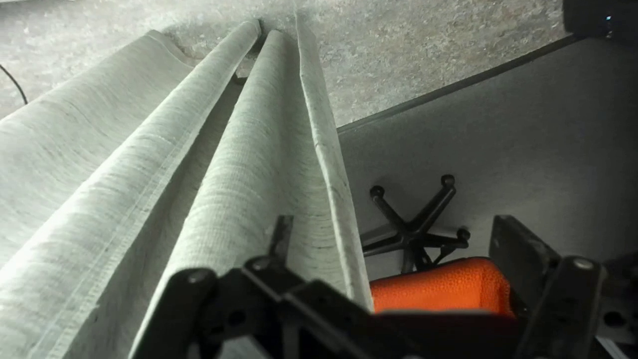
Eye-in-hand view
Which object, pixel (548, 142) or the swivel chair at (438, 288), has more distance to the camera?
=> pixel (548, 142)
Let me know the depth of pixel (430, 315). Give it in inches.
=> 3.8 inches
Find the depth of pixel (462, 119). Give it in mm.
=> 1489 millimeters
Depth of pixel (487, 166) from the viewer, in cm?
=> 157.1 centimeters
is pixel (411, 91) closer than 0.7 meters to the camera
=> no
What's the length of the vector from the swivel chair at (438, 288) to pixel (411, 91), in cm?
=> 76.9 centimeters
